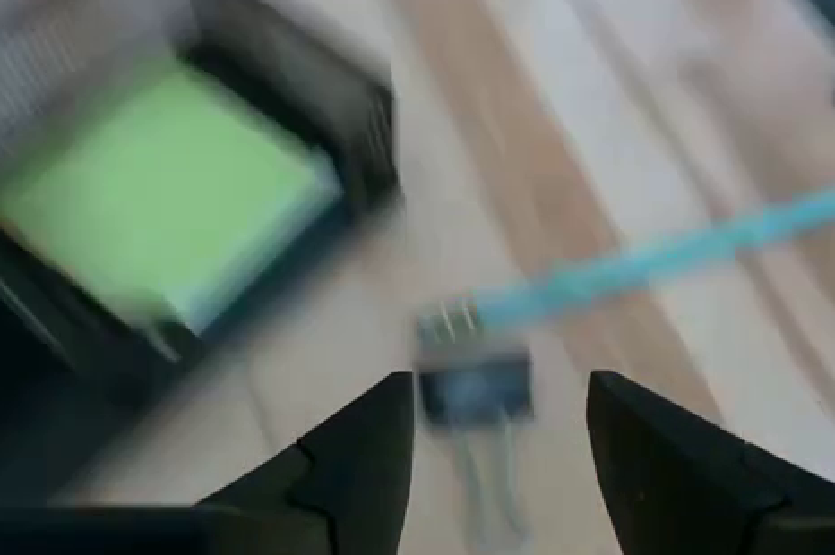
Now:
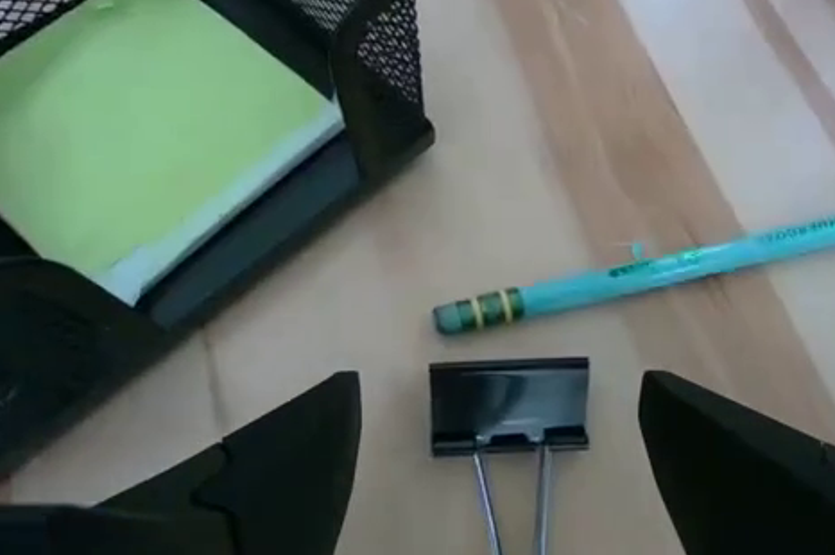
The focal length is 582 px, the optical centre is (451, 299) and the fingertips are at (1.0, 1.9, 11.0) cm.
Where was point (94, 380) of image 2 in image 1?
[162, 392]
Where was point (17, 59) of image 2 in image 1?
[53, 139]
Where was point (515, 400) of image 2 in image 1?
[482, 391]
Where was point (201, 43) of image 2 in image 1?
[206, 125]
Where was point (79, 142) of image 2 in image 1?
[117, 205]
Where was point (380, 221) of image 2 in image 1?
[365, 256]
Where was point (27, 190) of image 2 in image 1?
[74, 241]
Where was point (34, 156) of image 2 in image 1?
[81, 217]
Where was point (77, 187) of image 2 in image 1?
[120, 239]
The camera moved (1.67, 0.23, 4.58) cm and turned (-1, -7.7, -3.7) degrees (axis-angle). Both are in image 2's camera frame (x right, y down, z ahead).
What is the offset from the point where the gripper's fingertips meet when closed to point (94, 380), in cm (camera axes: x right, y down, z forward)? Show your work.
In image 1: (162, 392)
Lens distortion: small
With the camera's turn undone = (162, 392) rotated by (1, 7.7, 3.7) degrees = (250, 361)
Parallax in x = 250 - 94 = 156 px
Pixels from centre = 250 - 451 = -201 px
Depth = (focal length · move right - pixels from centre · move ahead) / parallax = (582 · 1.67 - (-201) · 4.58) / 156 = (971.94 - (-920.58)) / 156 = 1892.52 / 156 = 12.1 cm
Right of the camera = (x - centre x) · depth / focal length = (94 - 451) · 12.1 / 582 = -7.4 cm
Down from the camera = (y - centre y) · depth / focal length = (380 - 299) · 12.1 / 582 = 1.7 cm
From the fingertips = (right, down, depth) - fingertips = (-7.4, 1.7, 12.1) - (1.0, 1.9, 11.0) = (-8.4, -0.2, 1.1) cm
Would closing now pinch that exact spot? no
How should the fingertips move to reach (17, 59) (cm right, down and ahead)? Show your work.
In image 1: (53, 139)
Lens distortion: small
With the camera's turn undone = (53, 139) rotated by (1, 7.7, 3.7) degrees = (167, 119)
Parallax in x = 167 - 17 = 150 px
Pixels from centre = 167 - 451 = -284 px
Depth = (focal length · move right - pixels from centre · move ahead) / parallax = (582 · 1.67 - (-284) · 4.58) / 150 = (971.94 - (-1300.72)) / 150 = 2272.66 / 150 = 15.2 cm
Right of the camera ≈ -11.5 cm
Down from the camera ≈ -6.3 cm
From the fingertips = (right, down, depth) - fingertips = (-11.5, -6.3, 15.2) - (1.0, 1.9, 11.0) = (-12.5, -8.2, 4.2) cm
Would closing now pinch that exact spot? no
